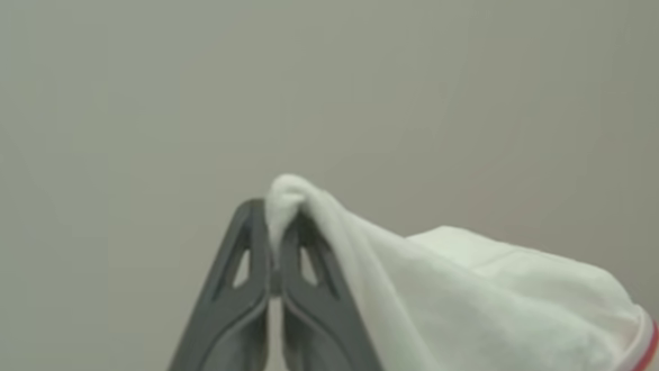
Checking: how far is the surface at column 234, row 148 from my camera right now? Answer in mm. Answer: Approx. 343 mm.
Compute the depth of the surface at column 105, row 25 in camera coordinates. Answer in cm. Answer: Approx. 30.6 cm.
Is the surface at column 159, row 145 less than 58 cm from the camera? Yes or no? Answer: Yes.
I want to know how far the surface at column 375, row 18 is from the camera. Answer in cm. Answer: Approx. 33.3 cm.
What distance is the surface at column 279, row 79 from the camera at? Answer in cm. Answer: Approx. 33.3 cm.
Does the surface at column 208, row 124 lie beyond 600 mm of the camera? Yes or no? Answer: No.
